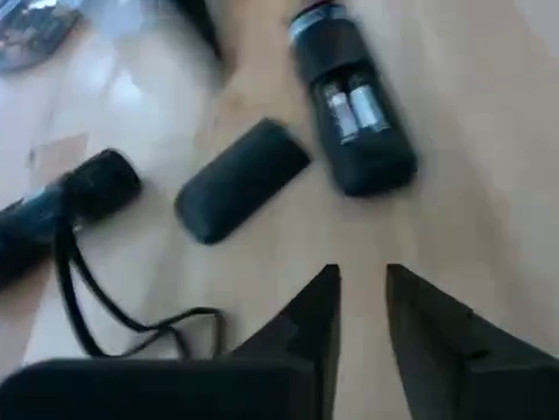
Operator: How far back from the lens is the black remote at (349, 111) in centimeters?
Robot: 18.3 cm
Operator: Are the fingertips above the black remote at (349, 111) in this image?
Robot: No
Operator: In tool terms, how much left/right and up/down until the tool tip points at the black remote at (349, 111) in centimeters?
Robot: Left 0.0 cm / up 3.9 cm
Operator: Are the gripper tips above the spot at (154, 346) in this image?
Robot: Yes
